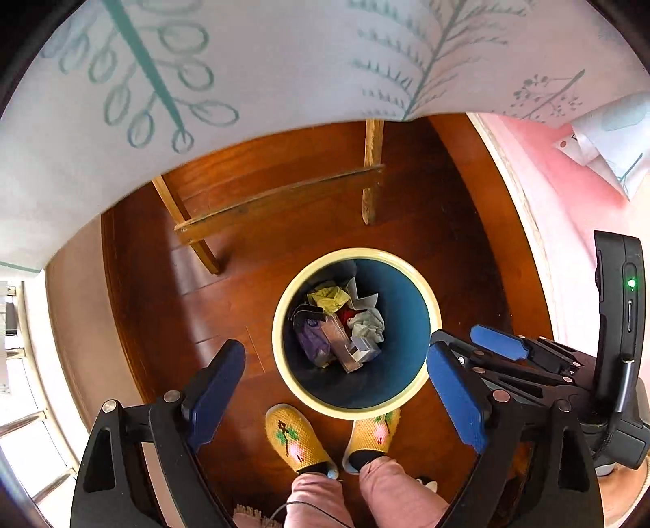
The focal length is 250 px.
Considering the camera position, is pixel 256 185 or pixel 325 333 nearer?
pixel 325 333

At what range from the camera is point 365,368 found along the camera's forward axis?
501 mm

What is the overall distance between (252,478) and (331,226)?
73.5 centimetres

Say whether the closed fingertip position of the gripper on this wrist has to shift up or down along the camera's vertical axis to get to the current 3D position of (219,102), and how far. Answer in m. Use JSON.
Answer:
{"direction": "up", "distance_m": 0.090}

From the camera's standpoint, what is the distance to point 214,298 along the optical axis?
55.3 centimetres

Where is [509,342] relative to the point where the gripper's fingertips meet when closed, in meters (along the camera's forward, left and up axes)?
(0.034, -0.143, -0.017)

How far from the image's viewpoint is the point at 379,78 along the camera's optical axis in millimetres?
67

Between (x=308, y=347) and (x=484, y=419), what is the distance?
425 mm

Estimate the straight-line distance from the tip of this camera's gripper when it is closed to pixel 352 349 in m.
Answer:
0.384

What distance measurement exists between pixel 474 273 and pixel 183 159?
74.3 centimetres

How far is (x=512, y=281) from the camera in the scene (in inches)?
18.49

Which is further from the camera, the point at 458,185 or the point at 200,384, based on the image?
the point at 458,185

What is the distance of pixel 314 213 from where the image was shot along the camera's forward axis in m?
0.605

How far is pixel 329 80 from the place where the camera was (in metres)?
0.064

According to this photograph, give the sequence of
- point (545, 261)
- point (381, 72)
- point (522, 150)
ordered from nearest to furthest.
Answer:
point (381, 72) → point (522, 150) → point (545, 261)

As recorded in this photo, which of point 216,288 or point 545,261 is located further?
point 216,288

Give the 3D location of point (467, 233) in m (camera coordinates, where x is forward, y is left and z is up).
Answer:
(0.661, -0.389, 0.136)

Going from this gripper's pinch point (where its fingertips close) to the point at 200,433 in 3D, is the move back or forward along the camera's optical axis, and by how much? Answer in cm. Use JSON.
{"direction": "back", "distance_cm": 6.7}

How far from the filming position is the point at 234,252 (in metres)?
0.568

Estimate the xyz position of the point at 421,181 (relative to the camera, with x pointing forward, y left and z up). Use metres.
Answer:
(0.655, -0.248, 0.283)

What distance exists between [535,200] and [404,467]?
738mm

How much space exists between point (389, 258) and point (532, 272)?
1.061 ft

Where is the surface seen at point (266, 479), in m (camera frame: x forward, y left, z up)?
(0.513, 0.195, -0.564)

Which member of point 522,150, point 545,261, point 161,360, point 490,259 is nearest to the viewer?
point 522,150

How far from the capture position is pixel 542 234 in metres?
0.337

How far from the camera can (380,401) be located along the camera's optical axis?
1.133 ft

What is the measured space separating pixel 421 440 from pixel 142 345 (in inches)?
31.43
